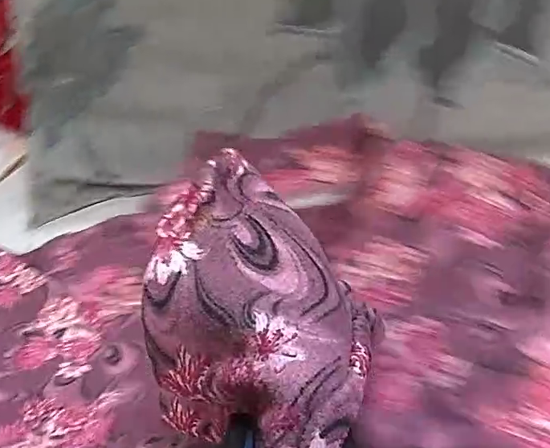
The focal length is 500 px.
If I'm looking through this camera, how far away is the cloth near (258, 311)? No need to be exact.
Approximately 12 cm.
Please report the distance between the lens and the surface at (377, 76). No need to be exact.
Approximately 27 cm.
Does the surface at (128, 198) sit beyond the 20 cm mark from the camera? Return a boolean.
True
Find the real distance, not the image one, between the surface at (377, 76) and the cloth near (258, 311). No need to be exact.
Approximately 19 cm.
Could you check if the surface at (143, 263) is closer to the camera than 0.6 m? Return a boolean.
True
